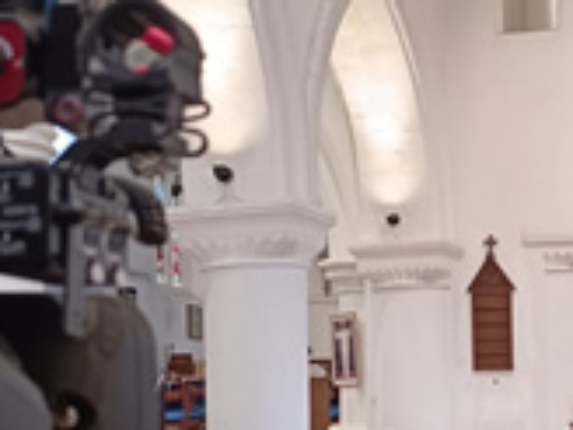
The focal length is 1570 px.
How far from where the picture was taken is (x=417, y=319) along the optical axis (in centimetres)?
1292

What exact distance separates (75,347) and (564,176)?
11985mm

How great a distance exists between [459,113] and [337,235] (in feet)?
22.7

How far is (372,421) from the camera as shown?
12.9 m

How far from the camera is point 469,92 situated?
13504mm

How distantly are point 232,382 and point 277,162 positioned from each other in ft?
4.72

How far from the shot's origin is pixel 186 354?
977 inches

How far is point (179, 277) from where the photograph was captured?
83.3 ft

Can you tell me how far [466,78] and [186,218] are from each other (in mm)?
4099

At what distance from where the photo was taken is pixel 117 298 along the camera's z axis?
1.56 m

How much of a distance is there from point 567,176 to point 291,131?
383cm

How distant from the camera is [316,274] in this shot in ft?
88.3

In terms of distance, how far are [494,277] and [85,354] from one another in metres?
11.8

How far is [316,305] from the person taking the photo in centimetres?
2680

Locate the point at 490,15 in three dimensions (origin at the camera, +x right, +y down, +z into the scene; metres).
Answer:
(1.75, -1.69, 13.46)

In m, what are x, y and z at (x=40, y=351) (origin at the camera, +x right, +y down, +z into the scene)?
(-0.23, 0.13, 1.49)

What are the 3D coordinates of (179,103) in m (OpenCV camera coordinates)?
(-0.10, -0.11, 1.56)

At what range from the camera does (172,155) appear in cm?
159
